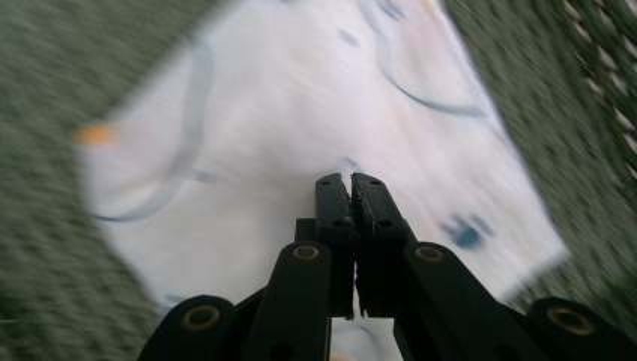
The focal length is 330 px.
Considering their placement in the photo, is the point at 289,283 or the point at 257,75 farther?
the point at 257,75

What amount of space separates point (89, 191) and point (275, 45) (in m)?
0.091

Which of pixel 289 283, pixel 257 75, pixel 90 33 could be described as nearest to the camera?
pixel 289 283

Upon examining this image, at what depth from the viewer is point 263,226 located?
107 millimetres

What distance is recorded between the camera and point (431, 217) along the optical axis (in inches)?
4.82

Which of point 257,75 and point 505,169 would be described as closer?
point 257,75

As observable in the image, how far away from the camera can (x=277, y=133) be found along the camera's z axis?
99mm

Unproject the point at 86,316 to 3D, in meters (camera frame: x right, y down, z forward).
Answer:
(-0.095, 0.056, 0.132)

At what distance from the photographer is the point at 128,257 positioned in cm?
12.8

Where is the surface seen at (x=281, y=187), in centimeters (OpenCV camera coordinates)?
(-1.2, 0.2, 10.4)

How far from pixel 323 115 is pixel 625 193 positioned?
0.148 m

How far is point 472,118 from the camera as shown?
13.5cm

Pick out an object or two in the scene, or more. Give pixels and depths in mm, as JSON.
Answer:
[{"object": "blurred cloth", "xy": [301, 113], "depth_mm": 99}, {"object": "basket floor", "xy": [47, 248], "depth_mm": 129}]

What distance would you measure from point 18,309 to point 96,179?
67 millimetres

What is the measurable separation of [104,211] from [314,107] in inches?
3.52

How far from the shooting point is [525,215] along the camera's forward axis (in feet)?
0.471

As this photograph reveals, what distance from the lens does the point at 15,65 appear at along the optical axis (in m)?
0.122

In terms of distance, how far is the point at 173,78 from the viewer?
111mm
